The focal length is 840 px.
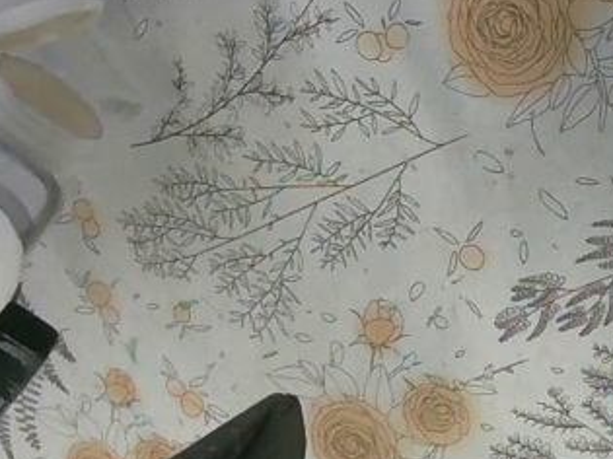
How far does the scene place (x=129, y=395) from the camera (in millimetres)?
390

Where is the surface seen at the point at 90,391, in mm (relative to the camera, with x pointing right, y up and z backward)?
(-95, -75, -402)

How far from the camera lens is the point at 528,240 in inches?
10.68

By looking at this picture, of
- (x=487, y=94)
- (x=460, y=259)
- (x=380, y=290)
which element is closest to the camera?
(x=487, y=94)

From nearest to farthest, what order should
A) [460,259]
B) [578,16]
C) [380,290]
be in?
[578,16], [460,259], [380,290]

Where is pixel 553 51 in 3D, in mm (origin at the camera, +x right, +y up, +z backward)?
(75, 54, -251)

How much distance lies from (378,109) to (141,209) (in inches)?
4.54

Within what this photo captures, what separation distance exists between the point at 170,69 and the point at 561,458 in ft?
0.656

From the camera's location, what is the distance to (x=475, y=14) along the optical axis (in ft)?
0.855

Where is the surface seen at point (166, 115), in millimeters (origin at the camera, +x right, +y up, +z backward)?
(-50, 41, -334)

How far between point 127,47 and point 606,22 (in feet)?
0.580

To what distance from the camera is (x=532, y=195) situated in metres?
0.267

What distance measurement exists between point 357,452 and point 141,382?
106 mm

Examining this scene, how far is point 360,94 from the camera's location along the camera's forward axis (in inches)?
11.39

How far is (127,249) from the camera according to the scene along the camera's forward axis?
1.197 ft

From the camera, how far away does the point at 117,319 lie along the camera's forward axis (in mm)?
380

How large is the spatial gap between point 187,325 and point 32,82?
119 millimetres

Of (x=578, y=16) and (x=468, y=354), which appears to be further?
(x=468, y=354)

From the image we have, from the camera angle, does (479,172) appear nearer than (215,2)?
Yes

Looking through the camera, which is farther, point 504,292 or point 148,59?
point 148,59

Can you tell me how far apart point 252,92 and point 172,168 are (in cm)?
4.9

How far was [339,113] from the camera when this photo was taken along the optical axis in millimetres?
295

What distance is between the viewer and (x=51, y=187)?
0.622ft
